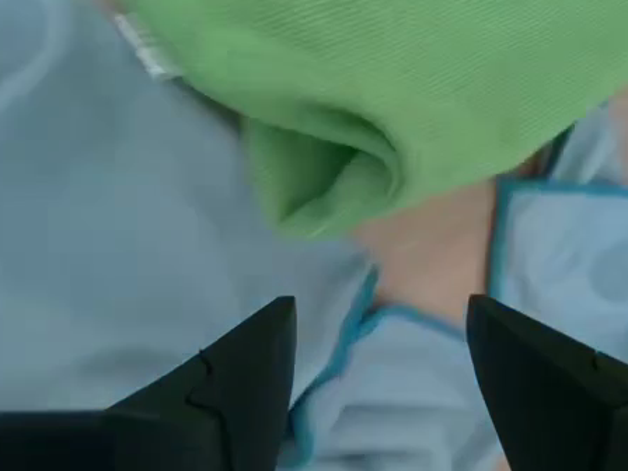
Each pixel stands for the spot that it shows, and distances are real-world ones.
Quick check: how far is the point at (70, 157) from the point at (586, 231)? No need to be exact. 23 centimeters.
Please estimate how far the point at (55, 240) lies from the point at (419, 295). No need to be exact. 16 centimeters.
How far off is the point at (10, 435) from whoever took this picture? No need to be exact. 4 centimeters.
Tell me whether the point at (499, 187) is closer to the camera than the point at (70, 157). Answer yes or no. No.
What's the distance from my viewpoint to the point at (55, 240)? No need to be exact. 13 centimeters.
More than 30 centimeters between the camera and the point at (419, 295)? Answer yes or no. No.
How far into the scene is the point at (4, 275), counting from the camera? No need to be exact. 12 centimeters.
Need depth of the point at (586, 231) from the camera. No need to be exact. 23 centimeters.
